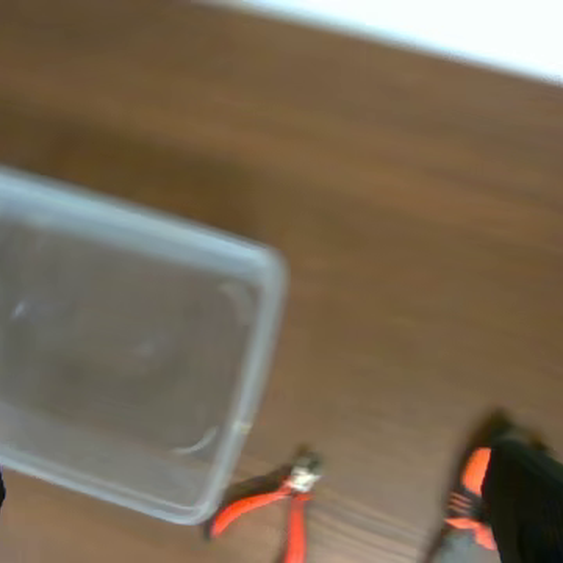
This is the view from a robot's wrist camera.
From the viewpoint of the camera, is the container at pixel x=41, y=319 to the right or left of the pliers at pixel x=305, y=474? Answer: left
To move away from the pliers at pixel x=305, y=474, should the gripper go up or down in the image? Answer: up
Would the fingertips undershoot the container at pixel x=41, y=319 if the gripper advanced 200 millimetres? (yes/no) Answer: Yes
quick one: in the image, would the container at pixel x=41, y=319 go down or up to get to the pliers at pixel x=305, y=474? Answer: down
